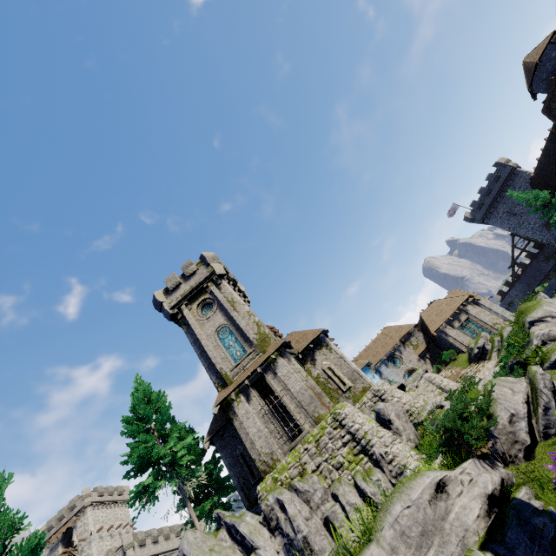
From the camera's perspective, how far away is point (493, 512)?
6.29m

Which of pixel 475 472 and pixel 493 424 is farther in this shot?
pixel 493 424

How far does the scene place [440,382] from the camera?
23938mm

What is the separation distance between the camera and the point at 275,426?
699 inches

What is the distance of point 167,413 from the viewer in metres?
20.3

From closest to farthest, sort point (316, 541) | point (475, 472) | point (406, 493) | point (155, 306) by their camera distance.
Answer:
point (406, 493) → point (475, 472) → point (316, 541) → point (155, 306)

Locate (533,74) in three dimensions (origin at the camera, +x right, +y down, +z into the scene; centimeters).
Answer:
(2535, -2019, 2755)

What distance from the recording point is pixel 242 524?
1428 centimetres

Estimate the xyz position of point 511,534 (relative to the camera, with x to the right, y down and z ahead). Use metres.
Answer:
(4.52, 4.97, 5.38)

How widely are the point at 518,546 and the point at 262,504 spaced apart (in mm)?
12510

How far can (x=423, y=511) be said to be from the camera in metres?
5.85

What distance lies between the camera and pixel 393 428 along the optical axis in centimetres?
1500

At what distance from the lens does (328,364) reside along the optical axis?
71.9 feet

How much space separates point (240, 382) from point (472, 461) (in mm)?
15406

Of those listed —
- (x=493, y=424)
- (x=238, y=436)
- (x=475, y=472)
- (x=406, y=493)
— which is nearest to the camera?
(x=406, y=493)

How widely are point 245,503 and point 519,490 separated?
18011mm

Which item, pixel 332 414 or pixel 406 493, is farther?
pixel 332 414

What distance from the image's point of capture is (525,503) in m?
5.86

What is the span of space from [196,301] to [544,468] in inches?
981

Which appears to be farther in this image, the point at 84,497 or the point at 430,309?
the point at 84,497

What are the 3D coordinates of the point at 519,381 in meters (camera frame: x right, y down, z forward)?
(8.03, 3.46, 9.26)

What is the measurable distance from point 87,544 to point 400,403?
2564 inches

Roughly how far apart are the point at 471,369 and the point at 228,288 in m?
24.8
